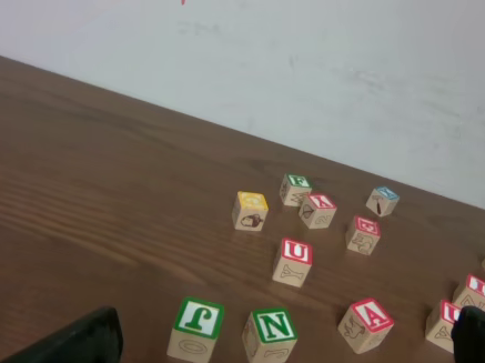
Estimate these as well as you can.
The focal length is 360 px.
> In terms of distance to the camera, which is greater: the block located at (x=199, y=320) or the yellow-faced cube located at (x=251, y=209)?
yellow-faced cube
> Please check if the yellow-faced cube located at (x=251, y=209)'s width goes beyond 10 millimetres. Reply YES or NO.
YES
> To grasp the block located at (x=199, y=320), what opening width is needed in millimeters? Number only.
30
